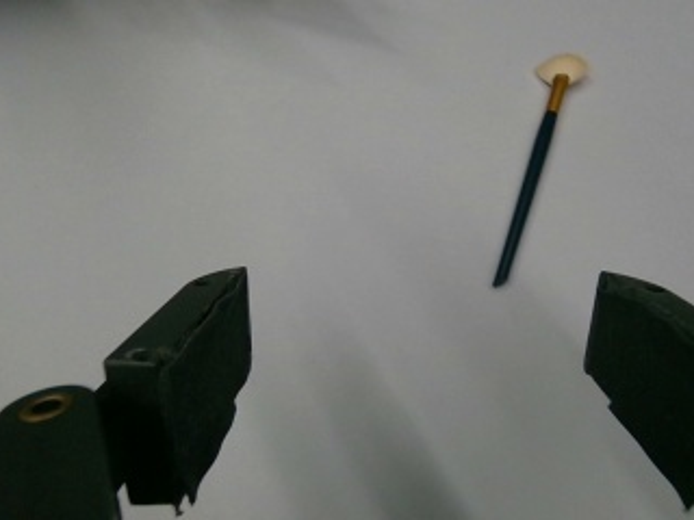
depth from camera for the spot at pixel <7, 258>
Roughly 8.0 inches.
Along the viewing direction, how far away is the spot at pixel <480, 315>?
Estimated at 6.9 inches.
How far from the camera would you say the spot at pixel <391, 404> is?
Approximately 6.3 inches.
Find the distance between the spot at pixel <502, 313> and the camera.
Roughly 6.9 inches.
